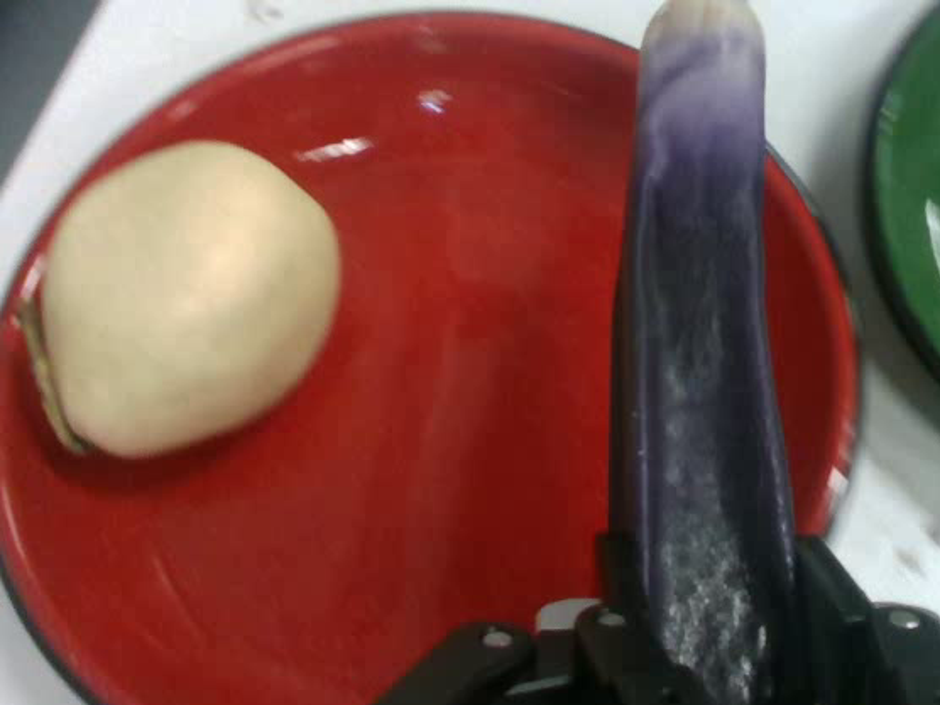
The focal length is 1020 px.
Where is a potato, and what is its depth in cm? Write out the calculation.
Pixel: (183, 318)
Edge pixels: (28, 344), (339, 245)
Apparent size = sqrt((339 - 28)^2 + (344 - 245)^2) = 326 px
Actual size: about 8.6 cm
Depth = focal length * actual size / apparent size = 1020 * 8.6 / 326 = 26.9 cm
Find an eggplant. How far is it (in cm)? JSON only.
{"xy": [699, 389], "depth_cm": 18.7}
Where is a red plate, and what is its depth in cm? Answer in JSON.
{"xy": [423, 508], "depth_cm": 29.9}
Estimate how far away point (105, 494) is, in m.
0.298
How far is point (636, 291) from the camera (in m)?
0.196
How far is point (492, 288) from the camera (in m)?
0.324
